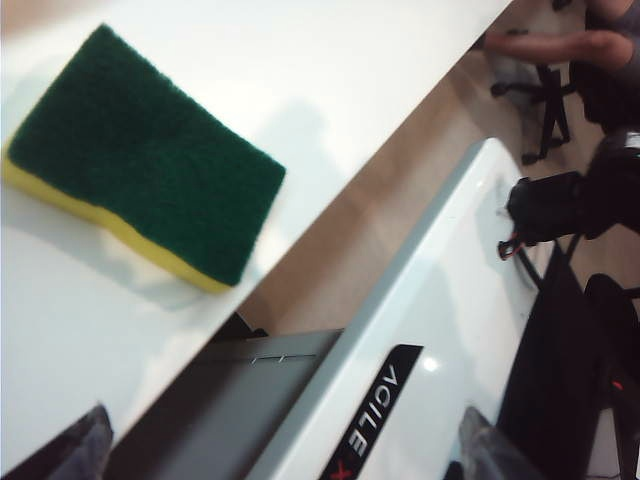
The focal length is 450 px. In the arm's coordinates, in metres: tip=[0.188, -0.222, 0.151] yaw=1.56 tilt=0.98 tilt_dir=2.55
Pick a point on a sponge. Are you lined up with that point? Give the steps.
Sponge: pixel (114, 147)
Going straight down, the gripper lands at: (109, 387)
Offset right in the image ≈ -0.019 m
Offset up in the image ≈ 0.093 m
Image right, in the arm's axes = (cos(yaw), sin(yaw)) = (cos(1.56), sin(1.56)) = (0.011, 1.000)
Image up, in the arm's axes = (-sin(yaw), cos(yaw)) = (-1.000, 0.011)
Move = offset right × image right + offset up × image up = -0.019 × (0.011, 1.000) + 0.093 × (-1.000, 0.011) = (-0.093, -0.018) m
Target = tip + move = (0.188, -0.222) + (-0.093, -0.018) = (0.095, -0.240) m
Distance to move = √((-0.093)² + (-0.018)²) = 0.095 m
Lined up (within 0.02 m)? 0.095 ≥ 0.02, so no
